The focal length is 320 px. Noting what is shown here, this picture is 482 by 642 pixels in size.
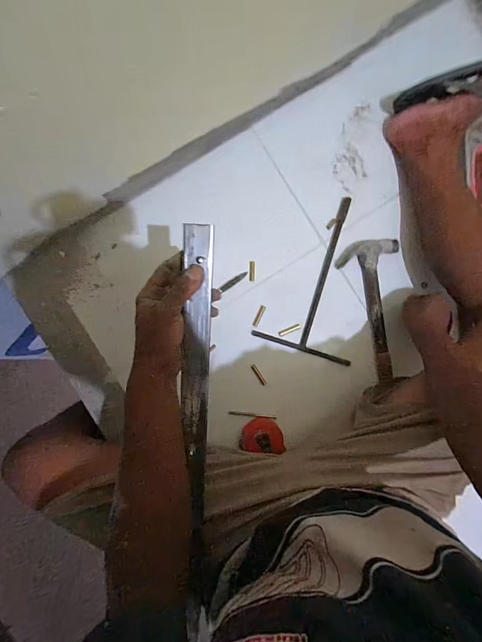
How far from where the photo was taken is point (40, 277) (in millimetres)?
558

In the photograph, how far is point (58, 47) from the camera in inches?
16.49

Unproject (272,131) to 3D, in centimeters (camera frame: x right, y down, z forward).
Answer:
(6.0, -35.7, 60.2)

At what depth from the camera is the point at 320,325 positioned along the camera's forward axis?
60.7cm

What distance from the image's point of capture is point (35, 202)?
455mm

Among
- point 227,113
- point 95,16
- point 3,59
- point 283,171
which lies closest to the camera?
point 3,59

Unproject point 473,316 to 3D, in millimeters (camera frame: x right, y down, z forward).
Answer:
(401, -7, 551)

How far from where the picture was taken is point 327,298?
0.61 m

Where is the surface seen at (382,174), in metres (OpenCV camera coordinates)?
(0.277, -0.288, 0.628)

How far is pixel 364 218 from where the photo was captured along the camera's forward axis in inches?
24.41

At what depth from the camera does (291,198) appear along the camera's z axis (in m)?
0.62

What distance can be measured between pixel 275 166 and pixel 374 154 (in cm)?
19.7

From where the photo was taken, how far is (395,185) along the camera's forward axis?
63.2 centimetres

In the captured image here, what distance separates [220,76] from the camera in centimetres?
52.3

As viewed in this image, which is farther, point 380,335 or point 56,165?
point 380,335

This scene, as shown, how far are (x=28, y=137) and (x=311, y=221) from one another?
1.528ft

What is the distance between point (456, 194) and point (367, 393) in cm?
39.0

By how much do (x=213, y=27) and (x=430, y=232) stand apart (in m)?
0.50

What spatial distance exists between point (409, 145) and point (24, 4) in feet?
2.02

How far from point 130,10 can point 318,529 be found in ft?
2.27

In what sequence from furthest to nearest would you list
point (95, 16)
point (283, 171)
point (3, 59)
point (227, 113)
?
point (283, 171) → point (227, 113) → point (95, 16) → point (3, 59)

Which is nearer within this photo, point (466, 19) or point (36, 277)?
point (36, 277)
